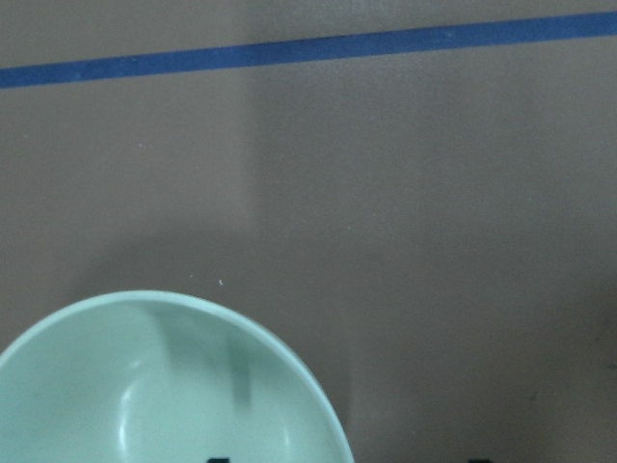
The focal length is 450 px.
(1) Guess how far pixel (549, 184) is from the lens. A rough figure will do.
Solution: 7 inches
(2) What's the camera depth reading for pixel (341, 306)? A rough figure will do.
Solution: 7 inches
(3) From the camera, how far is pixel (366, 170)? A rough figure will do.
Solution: 7 inches
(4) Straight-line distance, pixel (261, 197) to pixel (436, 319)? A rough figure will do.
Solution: 4 inches
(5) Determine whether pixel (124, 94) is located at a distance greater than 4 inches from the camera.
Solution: Yep
